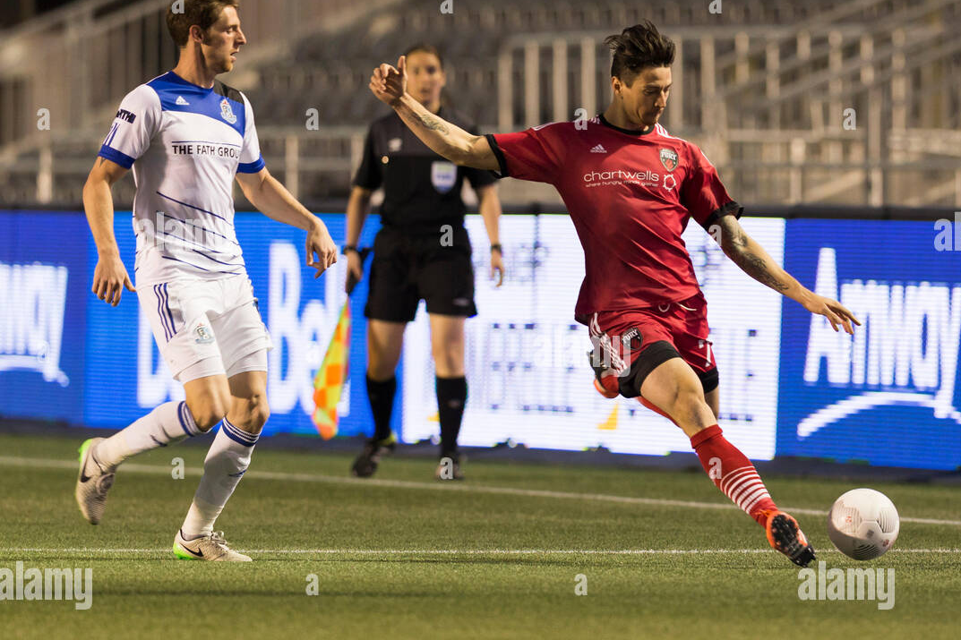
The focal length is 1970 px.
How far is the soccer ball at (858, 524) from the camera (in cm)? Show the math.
Opposite edges: (827, 524), (900, 524)
Physical size ≈ 27.8 cm
Apparent size = 900 − 827 = 73 px
Depth = focal length × physical size / apparent size = 1970 × 27.8 / 73 = 750.2 cm
